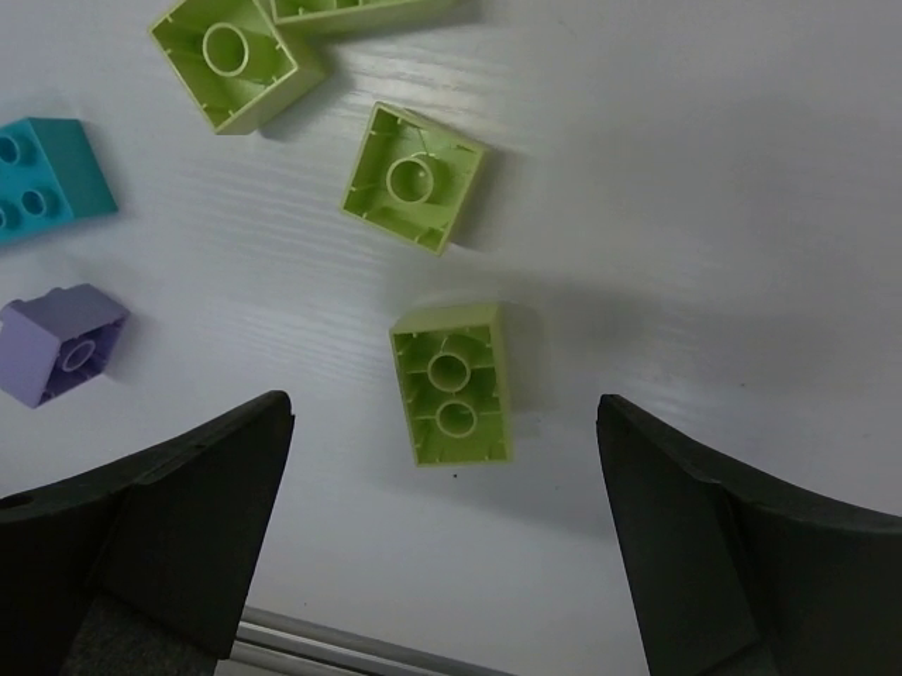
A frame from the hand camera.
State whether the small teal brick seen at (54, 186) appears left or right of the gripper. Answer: left
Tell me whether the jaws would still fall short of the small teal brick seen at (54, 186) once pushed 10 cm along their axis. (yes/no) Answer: no
